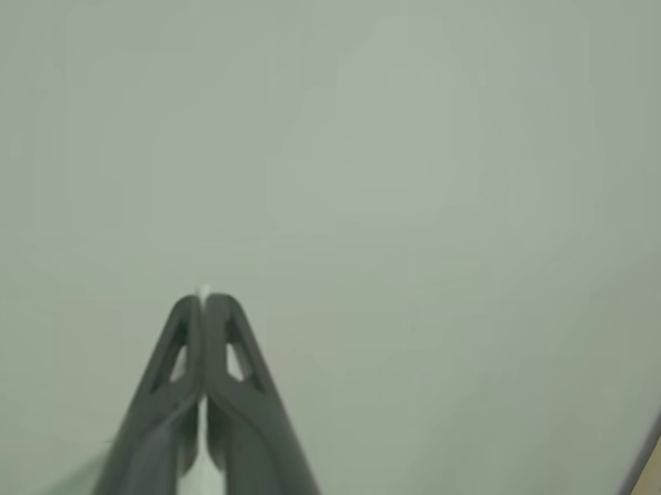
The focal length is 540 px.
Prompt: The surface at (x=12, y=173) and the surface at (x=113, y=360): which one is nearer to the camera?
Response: The surface at (x=12, y=173).

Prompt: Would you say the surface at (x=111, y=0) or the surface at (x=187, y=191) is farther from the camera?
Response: That's the surface at (x=187, y=191).

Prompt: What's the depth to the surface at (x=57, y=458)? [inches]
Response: 14in or so.

